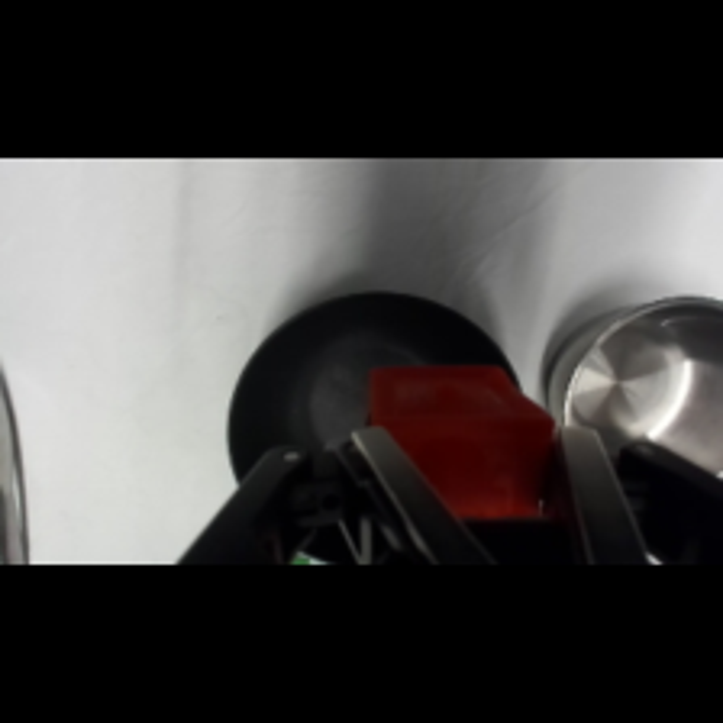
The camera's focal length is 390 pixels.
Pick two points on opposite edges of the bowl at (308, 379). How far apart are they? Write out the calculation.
Physical size ≈ 14.3 cm
Opposite edges: (231, 409), (470, 321)
Apparent size = √((470 - 231)² + (409 - 321)²) = 255 px
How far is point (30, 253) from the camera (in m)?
0.26
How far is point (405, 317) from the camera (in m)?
0.25
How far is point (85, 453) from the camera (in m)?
0.29
